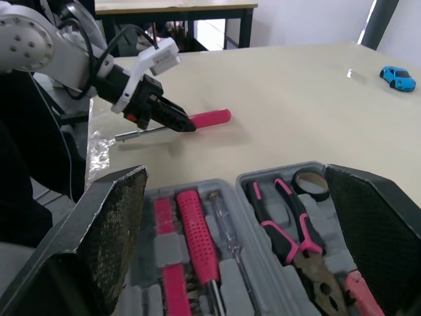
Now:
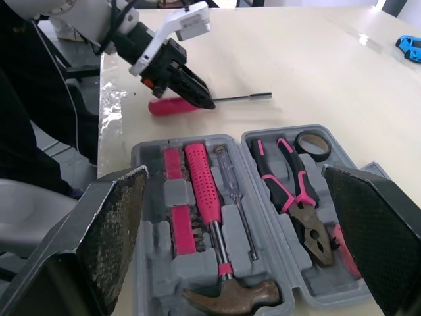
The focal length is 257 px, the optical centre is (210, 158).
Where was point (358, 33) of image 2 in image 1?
[342, 66]
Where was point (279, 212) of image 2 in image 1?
[283, 265]
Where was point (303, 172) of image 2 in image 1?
[305, 215]
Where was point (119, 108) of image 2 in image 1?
[107, 157]
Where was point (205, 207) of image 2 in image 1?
[201, 264]
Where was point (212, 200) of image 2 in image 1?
[208, 255]
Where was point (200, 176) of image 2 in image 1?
[193, 227]
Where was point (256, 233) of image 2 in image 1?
[260, 292]
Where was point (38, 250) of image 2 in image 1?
on the gripper
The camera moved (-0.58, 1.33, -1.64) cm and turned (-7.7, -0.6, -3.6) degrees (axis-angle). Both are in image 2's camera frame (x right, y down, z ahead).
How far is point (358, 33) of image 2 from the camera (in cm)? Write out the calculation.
Match in image 1: (342, 66)
Lens distortion: small
With the camera's turn undone = (342, 66) rotated by (7.7, 0.6, 3.6) degrees = (360, 34)
Shift in x = 360 - 358 = 2 px, too small to triangulate
Depth ≈ 64.1 cm
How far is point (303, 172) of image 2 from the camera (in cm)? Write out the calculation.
Match in image 1: (305, 215)
Lens distortion: small
With the camera's turn undone = (305, 215) rotated by (7.7, 0.6, 3.6) degrees = (303, 186)
Shift in y = 186 - 172 = 14 px
Pixels from centre = 186 - 158 = 28 px
Depth = (focal length · move down - pixels from centre · move ahead) / shift = (257 · 1.33 - 28 · (-1.64)) / 14 = (341.81 - (-45.92)) / 14 = 387.73 / 14 = 27.7 cm
